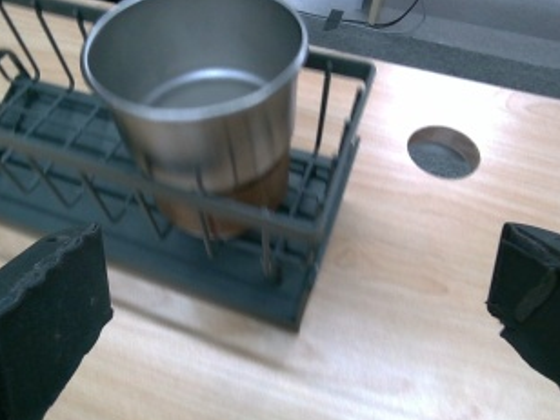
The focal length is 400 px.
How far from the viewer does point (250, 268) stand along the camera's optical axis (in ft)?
0.69

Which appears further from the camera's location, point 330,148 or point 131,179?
point 330,148

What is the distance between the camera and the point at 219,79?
0.18 meters

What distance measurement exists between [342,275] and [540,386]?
11.0 centimetres

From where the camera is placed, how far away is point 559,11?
149.2cm

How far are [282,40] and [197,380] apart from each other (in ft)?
0.54

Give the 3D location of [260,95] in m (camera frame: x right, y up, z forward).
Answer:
(-0.006, 0.035, 0.119)

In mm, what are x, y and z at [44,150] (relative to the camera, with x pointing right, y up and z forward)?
(-92, 23, 150)

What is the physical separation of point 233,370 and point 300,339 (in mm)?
38

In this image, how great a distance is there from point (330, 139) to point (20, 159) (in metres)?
0.20

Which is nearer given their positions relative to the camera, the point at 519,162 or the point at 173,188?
the point at 173,188

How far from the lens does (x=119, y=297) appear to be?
0.722ft

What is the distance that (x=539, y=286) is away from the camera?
74 mm

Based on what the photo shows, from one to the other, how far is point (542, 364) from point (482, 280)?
16.9 centimetres

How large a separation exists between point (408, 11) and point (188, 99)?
61.17 inches

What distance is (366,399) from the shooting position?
0.637 feet

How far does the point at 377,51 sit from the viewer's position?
1.39 m

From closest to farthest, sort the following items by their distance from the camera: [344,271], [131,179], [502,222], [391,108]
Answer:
1. [131,179]
2. [344,271]
3. [502,222]
4. [391,108]

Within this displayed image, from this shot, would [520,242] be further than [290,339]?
No

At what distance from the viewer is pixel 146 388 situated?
0.637 ft

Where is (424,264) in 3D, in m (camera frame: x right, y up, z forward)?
(0.084, -0.032, 0.234)

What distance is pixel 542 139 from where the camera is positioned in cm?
29.0

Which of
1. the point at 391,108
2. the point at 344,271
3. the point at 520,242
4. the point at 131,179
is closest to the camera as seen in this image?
the point at 520,242
